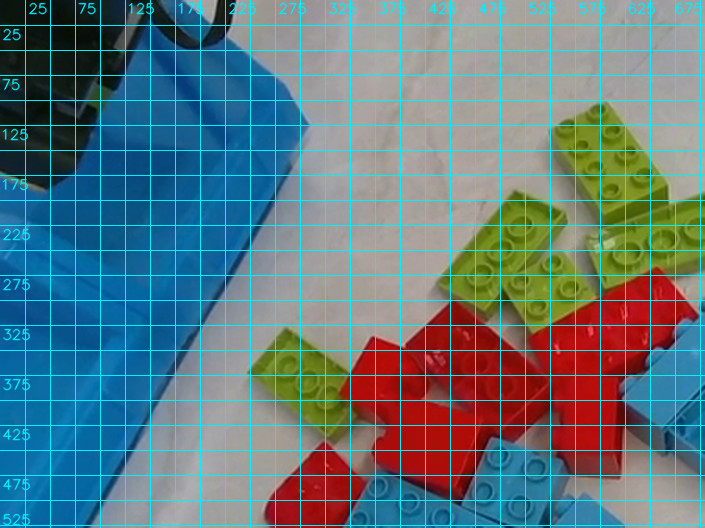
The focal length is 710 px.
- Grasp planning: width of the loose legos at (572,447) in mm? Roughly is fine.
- 25 millimetres
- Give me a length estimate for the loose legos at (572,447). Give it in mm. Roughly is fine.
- 41 millimetres
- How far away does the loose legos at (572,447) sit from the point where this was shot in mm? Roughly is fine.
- 267 millimetres
